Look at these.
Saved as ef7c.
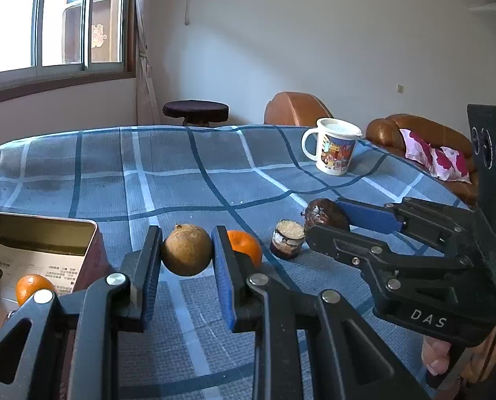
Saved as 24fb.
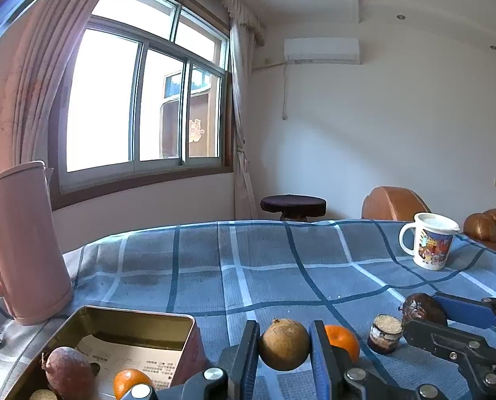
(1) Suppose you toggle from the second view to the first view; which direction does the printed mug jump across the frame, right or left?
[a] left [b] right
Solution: [a]
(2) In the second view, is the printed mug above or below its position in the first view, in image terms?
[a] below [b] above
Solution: [a]
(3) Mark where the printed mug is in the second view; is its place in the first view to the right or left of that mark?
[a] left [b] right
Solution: [a]
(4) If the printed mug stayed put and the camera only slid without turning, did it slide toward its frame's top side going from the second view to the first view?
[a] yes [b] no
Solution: [b]
